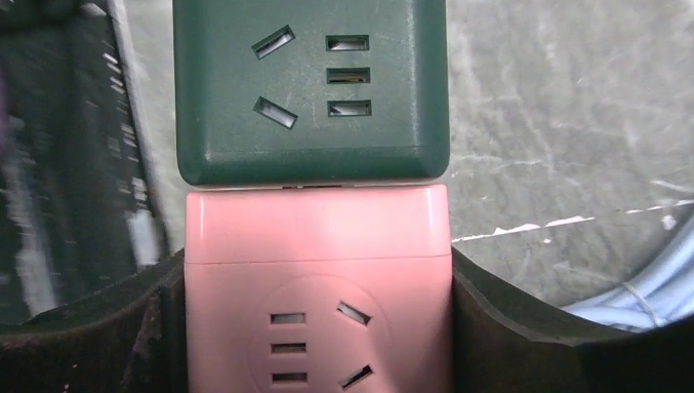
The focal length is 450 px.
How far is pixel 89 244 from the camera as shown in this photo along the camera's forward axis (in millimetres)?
237

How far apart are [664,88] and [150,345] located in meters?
0.25

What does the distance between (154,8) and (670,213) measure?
281 mm

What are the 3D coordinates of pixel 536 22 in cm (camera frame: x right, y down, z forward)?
(9.2, -8.5, 21.3)

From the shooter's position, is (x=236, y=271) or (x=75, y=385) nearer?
(x=75, y=385)

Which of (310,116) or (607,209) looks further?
(607,209)

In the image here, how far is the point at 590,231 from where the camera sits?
0.743 ft

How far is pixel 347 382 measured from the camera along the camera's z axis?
95 millimetres

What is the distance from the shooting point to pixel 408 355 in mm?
96

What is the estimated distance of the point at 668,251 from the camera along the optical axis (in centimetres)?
20.6

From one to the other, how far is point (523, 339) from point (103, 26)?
243 millimetres

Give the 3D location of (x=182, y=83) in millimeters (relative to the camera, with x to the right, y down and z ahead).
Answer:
(-32, -22, 86)

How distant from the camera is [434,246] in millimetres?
97

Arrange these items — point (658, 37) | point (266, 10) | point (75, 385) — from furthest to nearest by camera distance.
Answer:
point (658, 37)
point (266, 10)
point (75, 385)

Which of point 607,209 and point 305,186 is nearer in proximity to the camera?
point 305,186

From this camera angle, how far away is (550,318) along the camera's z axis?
0.07 meters

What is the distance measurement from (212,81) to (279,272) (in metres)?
0.04

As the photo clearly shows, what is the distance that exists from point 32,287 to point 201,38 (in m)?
0.22

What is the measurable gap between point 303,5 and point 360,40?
0.042 ft

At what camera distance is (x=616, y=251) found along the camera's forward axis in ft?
0.75

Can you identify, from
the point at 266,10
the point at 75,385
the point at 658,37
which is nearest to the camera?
the point at 75,385

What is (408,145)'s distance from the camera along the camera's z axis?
0.09 m

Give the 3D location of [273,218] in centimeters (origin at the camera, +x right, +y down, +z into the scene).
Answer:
(-1.6, 0.4, 9.4)
